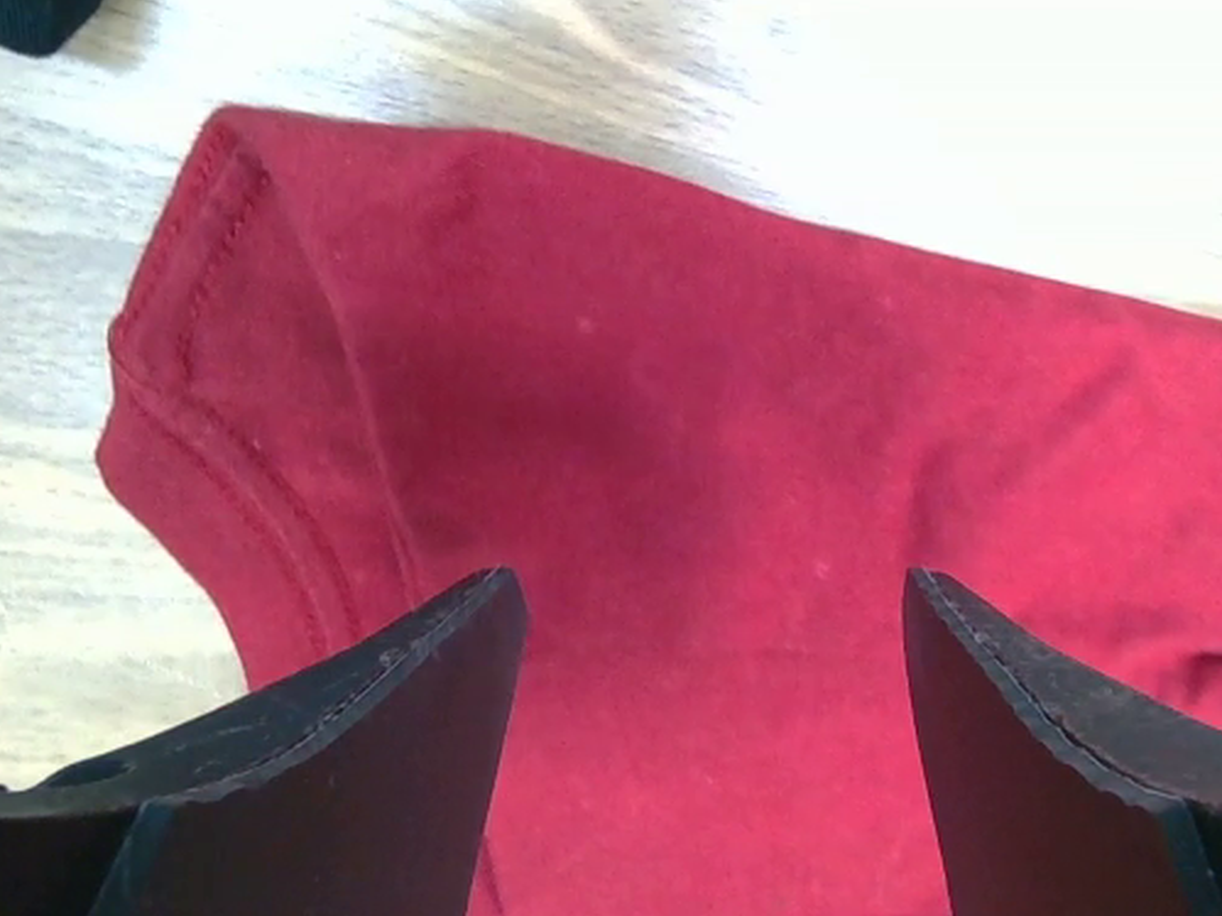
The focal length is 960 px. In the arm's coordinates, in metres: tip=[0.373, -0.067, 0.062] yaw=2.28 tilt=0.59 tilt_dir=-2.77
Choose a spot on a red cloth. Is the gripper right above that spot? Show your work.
Red cloth: at (417, 358)
Where the gripper would land: (671, 498)
Gap right in the picture ≈ -0.043 m
Gap up in the picture ≈ 0.031 m
Picture right, in the arm's axes = (cos(yaw), sin(yaw)) = (cos(2.28), sin(2.28)) = (-0.651, 0.759)
Picture up, in the arm's axes = (-sin(yaw), cos(yaw)) = (-0.759, -0.651)
Move = gap right * picture right + gap up * picture up = -0.043 * (-0.651, 0.759) + 0.031 * (-0.759, -0.651) = (0.004, -0.053) m
Goal = tip + move = (0.373, -0.067) + (0.004, -0.053) = (0.377, -0.120) m
Length of the move = sqrt(0.004^2 + (-0.053)^2) = 0.053 m
Lined up (within 0.02 m)? 0.053 >= 0.02, so no
